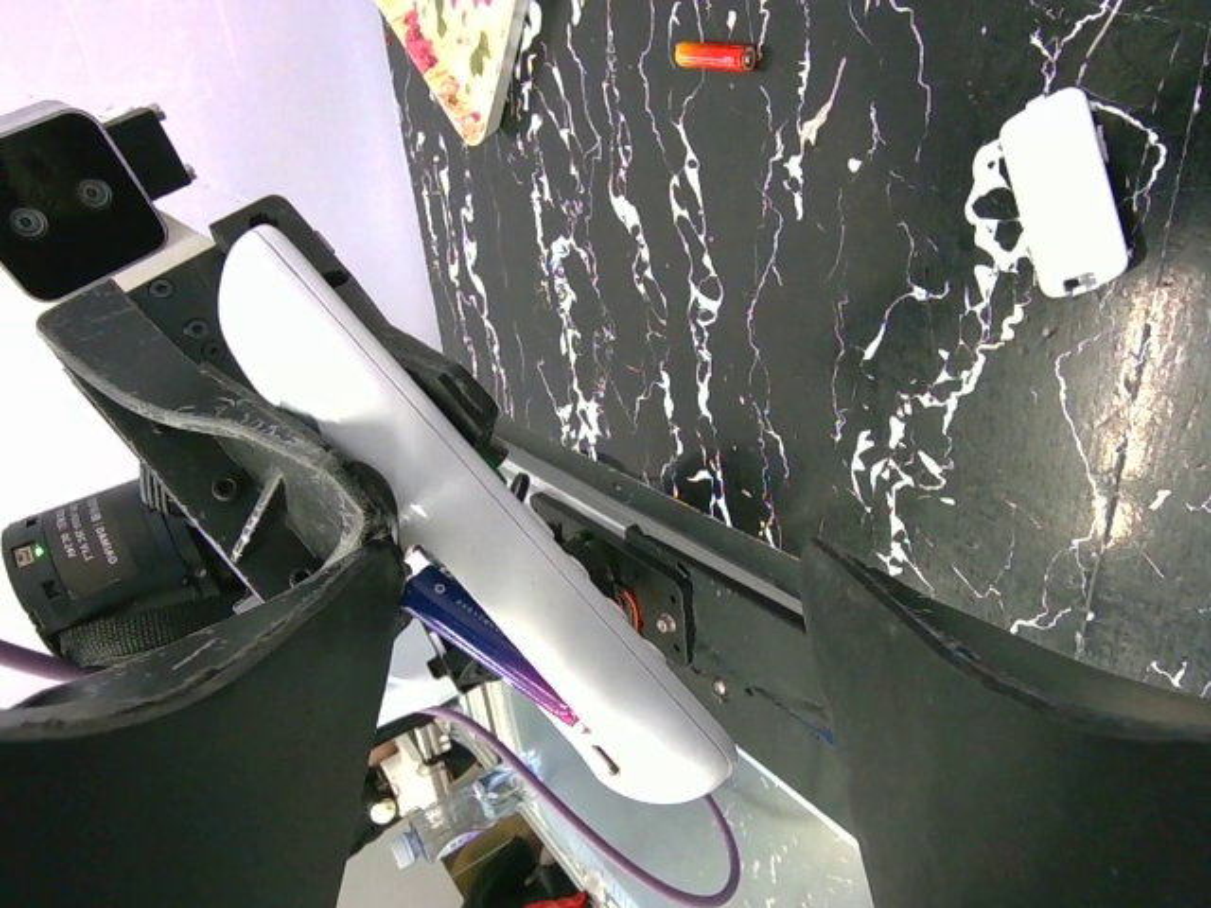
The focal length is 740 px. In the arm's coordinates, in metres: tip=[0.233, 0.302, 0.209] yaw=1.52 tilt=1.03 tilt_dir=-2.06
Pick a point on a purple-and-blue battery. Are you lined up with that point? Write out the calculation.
Purple-and-blue battery: at (439, 604)
Going straight down, the gripper lands at: (604, 558)
Error right in the picture ≈ -0.012 m
Error up in the picture ≈ -0.006 m
Picture right, in the arm's axes = (cos(yaw), sin(yaw)) = (cos(1.52), sin(1.52)) = (0.051, 0.999)
Picture up, in the arm's axes = (-sin(yaw), cos(yaw)) = (-0.999, 0.051)
Move = error right * picture right + error up * picture up = -0.012 * (0.051, 0.999) + (-0.006) * (-0.999, 0.051) = (0.005, -0.012) m
New position = tip + move = (0.233, 0.302) + (0.005, -0.012) = (0.238, 0.290) m
Distance to move = sqrt(0.005^2 + (-0.012)^2) = 0.013 m
Lined up (within 0.02 m)? 0.013 < 0.02, so yes
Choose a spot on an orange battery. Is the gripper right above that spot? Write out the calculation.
Orange battery: at (691, 55)
Going straight down, the gripper lands at: (604, 558)
Error right in the picture ≈ -0.194 m (measured parallel to the ground, though from here the point appears right of the landing spot)
Error up in the picture ≈ 0.091 m
Picture right, in the arm's axes = (cos(yaw), sin(yaw)) = (cos(1.52), sin(1.52)) = (0.051, 0.999)
Picture up, in the arm's axes = (-sin(yaw), cos(yaw)) = (-0.999, 0.051)
Move = error right * picture right + error up * picture up = -0.194 * (0.051, 0.999) + 0.091 * (-0.999, 0.051) = (-0.101, -0.189) m
New position = tip + move = (0.233, 0.302) + (-0.101, -0.189) = (0.132, 0.113) m
Distance to move = sqrt((-0.101)^2 + (-0.189)^2) = 0.214 m
Lined up (within 0.02 m)? 0.214 >= 0.02, so no
